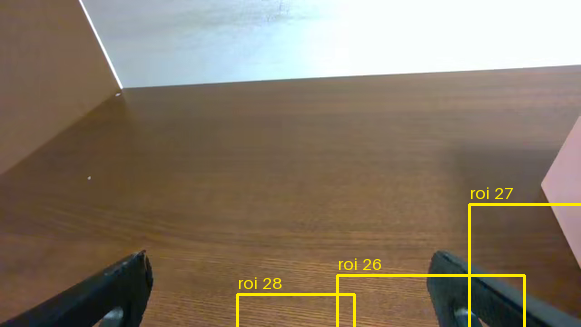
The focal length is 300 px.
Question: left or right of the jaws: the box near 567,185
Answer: right

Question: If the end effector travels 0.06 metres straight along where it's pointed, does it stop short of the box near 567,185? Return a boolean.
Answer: true

